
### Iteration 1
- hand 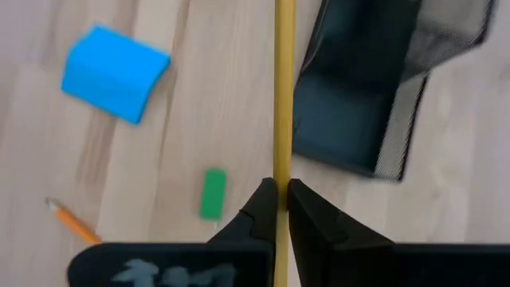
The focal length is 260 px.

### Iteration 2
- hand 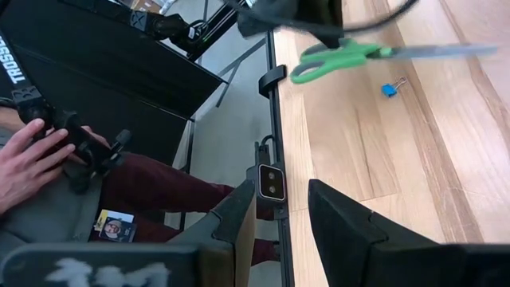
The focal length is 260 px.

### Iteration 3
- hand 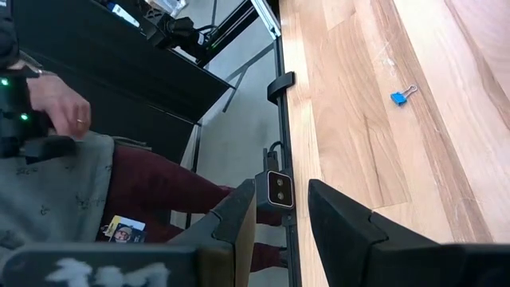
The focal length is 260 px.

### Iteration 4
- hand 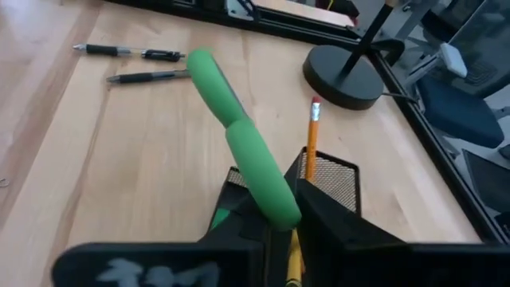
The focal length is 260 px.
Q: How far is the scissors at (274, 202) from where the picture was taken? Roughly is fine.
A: about 8 centimeters
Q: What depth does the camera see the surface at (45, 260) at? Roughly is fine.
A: about 20 centimeters
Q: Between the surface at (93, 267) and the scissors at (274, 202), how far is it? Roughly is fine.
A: about 5 centimeters
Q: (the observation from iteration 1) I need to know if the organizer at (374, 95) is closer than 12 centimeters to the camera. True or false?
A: false
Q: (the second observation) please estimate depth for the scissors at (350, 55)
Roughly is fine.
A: about 27 centimeters
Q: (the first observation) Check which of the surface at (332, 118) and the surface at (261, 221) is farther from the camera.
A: the surface at (332, 118)
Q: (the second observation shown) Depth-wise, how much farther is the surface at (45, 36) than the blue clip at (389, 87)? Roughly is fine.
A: about 124 centimeters
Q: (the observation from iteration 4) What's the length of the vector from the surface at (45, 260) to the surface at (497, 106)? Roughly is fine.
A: about 269 centimeters
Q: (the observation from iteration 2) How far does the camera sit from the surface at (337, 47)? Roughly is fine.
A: about 28 centimeters
